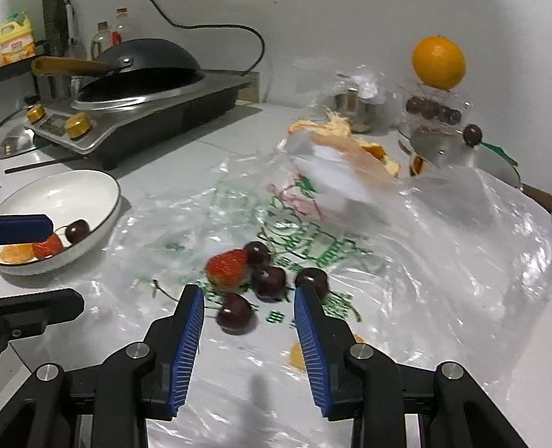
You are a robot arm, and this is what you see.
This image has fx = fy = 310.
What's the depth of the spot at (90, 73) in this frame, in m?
0.43
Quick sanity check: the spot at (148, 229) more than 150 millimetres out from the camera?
yes
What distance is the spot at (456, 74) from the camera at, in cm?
39
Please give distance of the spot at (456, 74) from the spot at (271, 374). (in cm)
49
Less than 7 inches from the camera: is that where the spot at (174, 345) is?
yes
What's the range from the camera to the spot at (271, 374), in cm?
19
